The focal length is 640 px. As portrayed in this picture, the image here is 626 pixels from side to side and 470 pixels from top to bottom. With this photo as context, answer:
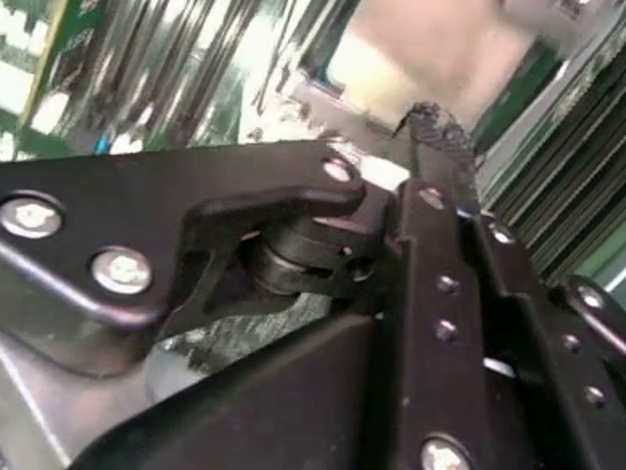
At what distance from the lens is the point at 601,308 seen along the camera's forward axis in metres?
0.111

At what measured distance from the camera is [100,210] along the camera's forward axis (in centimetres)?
7.9

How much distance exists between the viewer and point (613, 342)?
104 mm

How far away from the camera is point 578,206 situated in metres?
0.187

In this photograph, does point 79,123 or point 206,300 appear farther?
point 79,123

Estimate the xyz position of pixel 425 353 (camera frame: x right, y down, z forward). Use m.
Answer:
(0.013, 0.014, 0.076)

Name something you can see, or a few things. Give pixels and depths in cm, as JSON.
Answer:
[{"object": "cpu", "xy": [428, 42], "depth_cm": 15.6}]

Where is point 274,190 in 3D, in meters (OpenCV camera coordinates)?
(-0.006, -0.007, 0.099)

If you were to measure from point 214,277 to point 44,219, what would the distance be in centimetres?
3.3

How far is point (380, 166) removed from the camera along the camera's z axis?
132mm

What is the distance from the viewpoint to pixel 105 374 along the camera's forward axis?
0.241 feet

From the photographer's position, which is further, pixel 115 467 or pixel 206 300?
pixel 206 300

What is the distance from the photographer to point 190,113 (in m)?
0.179

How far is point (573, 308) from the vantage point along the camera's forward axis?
110mm

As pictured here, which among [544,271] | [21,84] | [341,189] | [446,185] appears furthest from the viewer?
[544,271]

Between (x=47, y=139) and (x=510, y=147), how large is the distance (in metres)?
0.133

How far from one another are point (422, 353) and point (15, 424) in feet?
0.147

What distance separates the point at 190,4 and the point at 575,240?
133mm
